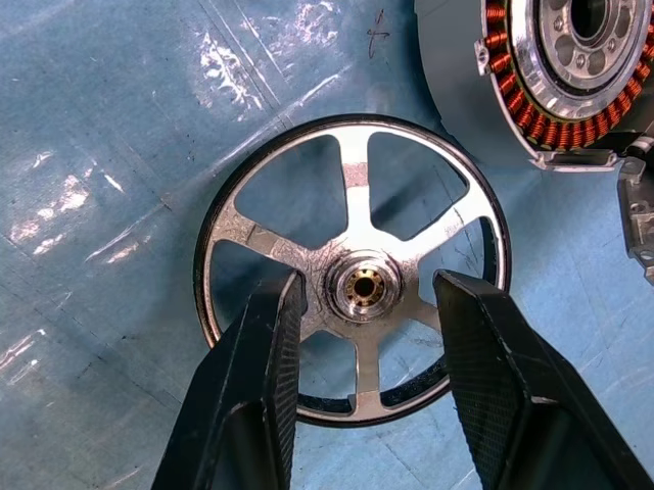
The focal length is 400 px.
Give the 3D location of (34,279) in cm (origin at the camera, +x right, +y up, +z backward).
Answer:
(-6.7, -0.7, -9.4)

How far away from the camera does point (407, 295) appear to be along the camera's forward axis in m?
0.11

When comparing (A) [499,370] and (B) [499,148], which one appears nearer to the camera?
(A) [499,370]

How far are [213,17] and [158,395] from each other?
9.9cm

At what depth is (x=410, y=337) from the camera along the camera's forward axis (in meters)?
0.14

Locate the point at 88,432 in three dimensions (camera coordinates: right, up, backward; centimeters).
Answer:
(-6.2, -4.9, -10.7)

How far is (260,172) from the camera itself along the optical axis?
0.11 meters

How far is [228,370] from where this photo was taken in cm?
6.6

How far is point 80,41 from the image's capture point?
8.8cm

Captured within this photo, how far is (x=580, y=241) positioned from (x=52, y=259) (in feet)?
0.64

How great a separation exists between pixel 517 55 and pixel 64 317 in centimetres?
13.3

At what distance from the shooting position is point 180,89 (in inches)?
3.88

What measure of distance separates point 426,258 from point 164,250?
0.08m

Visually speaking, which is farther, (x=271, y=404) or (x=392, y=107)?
(x=392, y=107)

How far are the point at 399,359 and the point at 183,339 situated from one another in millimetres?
72

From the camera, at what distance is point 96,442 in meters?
0.11

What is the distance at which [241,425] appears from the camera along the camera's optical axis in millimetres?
60

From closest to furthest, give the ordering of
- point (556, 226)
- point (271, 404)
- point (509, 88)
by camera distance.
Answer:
1. point (271, 404)
2. point (509, 88)
3. point (556, 226)

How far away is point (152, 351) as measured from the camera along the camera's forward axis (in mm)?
107

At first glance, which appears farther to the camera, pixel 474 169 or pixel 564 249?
pixel 564 249

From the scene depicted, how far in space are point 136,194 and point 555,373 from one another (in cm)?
9.6

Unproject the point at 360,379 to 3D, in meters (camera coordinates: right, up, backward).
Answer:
(0.011, -0.036, -0.112)

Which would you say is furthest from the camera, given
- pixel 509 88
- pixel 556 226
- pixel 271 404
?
pixel 556 226
